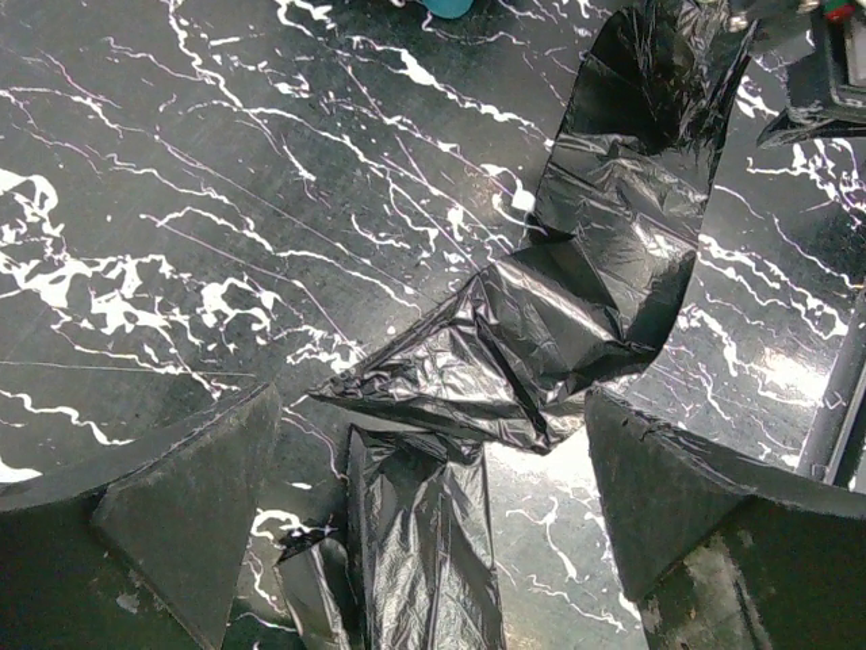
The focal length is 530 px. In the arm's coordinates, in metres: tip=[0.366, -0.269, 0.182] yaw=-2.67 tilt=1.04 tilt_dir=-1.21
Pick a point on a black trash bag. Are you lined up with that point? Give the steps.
Black trash bag: at (422, 565)
Spot straight below the gripper: (380, 408)
Offset right in the image ≈ 0.023 m
Offset up in the image ≈ -0.083 m
Image right, in the arm's axes = (cos(yaw), sin(yaw)) = (cos(-2.67), sin(-2.67)) = (-0.891, -0.454)
Image up, in the arm's axes = (-sin(yaw), cos(yaw)) = (0.454, -0.891)
Move = offset right × image right + offset up × image up = 0.023 × (-0.891, -0.454) + (-0.083) × (0.454, -0.891) = (-0.058, 0.064) m
New position = tip + move = (0.366, -0.269) + (-0.058, 0.064) = (0.308, -0.205) m
Distance to move = √((-0.058)² + 0.064²) = 0.086 m
Lined up (within 0.02 m)? 0.086 ≥ 0.02, so no
